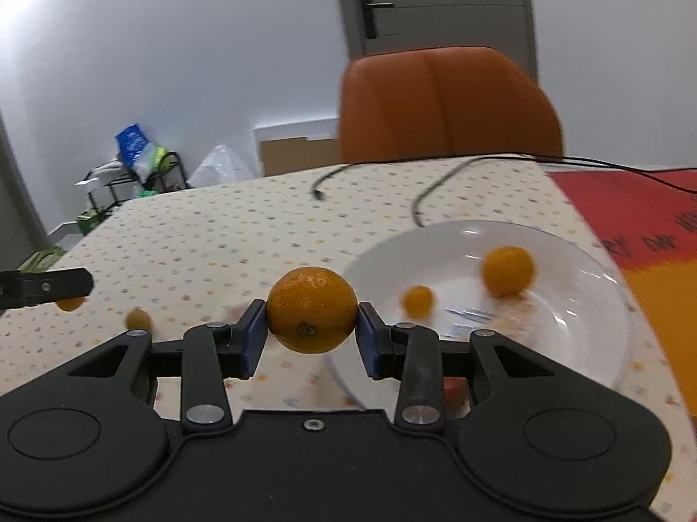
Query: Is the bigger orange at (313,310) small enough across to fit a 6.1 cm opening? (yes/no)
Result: yes
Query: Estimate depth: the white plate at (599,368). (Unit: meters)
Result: 0.156 m
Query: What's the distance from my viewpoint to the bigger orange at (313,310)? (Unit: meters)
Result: 0.124 m
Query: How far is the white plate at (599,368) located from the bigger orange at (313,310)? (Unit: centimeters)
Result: 18.1 cm
